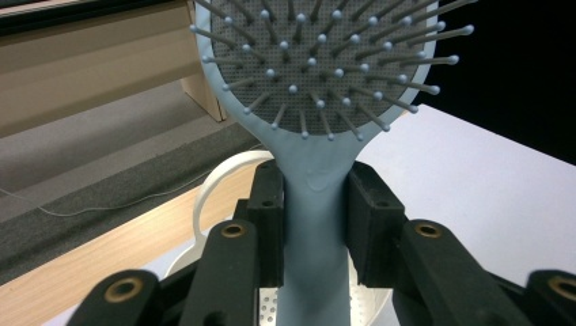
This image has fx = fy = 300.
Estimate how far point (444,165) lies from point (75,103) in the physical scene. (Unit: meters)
1.50 m
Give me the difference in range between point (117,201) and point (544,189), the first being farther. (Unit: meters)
0.99 m
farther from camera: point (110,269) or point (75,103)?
Point (75,103)
